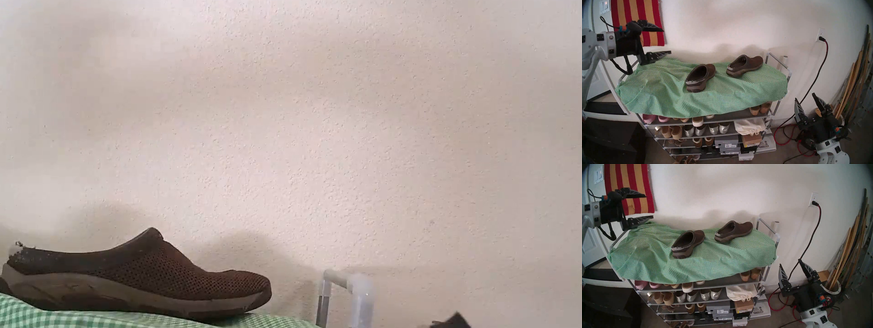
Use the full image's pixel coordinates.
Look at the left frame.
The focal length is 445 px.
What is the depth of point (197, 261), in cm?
59.3
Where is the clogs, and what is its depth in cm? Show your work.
Location: (137, 276)
Endpoints: (6, 261), (269, 281)
Apparent size = √((269 − 6)² + (281 − 261)²) = 264 px
Actual size ≈ 25.2 cm
Distance = focal length × actual size ÷ apparent size = 445 × 25.2 ÷ 264 = 42.5 cm
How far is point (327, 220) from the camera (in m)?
0.60
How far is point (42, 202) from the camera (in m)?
0.60
